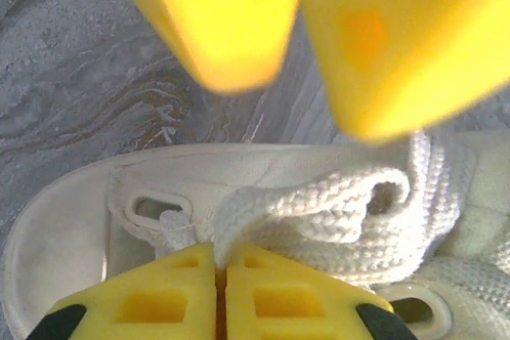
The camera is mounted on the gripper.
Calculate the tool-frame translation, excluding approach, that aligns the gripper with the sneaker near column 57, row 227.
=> 2.2 inches to the left, 0.8 inches down.
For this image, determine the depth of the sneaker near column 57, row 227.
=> About 5.3 inches.
